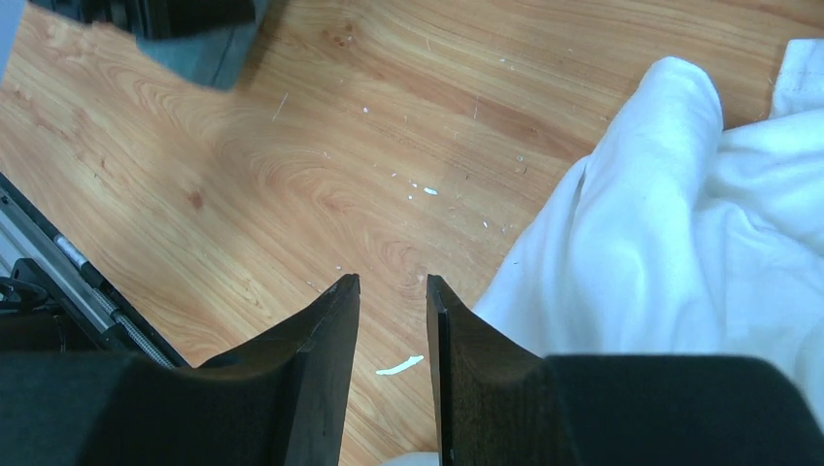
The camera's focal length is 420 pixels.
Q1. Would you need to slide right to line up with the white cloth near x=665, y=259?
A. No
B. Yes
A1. B.

